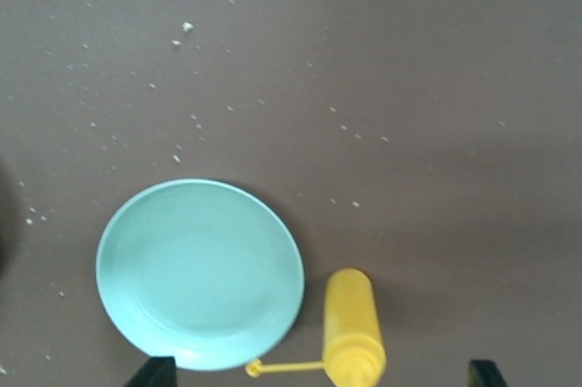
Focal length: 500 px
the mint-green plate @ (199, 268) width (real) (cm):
20
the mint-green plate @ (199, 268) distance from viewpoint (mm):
499
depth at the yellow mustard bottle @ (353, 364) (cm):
37
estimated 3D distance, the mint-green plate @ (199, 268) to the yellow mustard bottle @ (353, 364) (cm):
21
